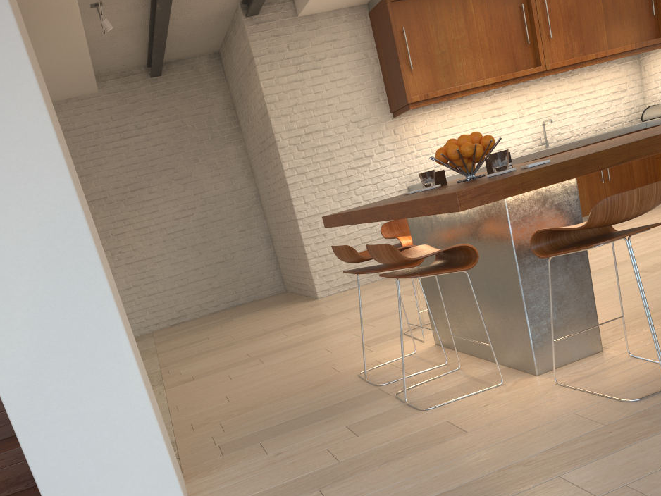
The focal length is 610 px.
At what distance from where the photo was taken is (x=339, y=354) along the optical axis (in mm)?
4117

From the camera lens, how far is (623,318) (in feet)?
8.90

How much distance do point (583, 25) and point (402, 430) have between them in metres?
6.17

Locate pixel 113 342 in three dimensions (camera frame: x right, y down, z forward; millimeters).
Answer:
(-745, 320, 2084)

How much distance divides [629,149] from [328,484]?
1.74 m

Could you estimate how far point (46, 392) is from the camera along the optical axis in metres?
2.02

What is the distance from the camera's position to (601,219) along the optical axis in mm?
2264

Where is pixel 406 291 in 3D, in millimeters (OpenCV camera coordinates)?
(720, 412, 5868)

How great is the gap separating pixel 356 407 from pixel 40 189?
1.72 m

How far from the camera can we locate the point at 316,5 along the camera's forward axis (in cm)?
654

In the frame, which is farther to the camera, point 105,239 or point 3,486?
point 105,239

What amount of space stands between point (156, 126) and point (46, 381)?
6.19 m

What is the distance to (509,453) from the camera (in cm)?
209

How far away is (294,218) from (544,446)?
4.96m

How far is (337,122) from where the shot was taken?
270 inches

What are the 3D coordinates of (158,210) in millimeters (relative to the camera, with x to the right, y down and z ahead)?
(-2130, -451, 7787)

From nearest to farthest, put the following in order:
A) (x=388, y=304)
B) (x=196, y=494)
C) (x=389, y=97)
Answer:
(x=196, y=494) < (x=388, y=304) < (x=389, y=97)

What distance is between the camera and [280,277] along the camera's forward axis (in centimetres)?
824

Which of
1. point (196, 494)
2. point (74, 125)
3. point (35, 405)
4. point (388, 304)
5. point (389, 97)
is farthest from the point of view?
point (74, 125)

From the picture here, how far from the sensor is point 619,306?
11.7 ft

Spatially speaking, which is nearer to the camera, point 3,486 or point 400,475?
point 400,475

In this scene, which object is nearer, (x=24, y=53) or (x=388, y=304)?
(x=24, y=53)

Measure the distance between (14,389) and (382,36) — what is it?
5668 millimetres
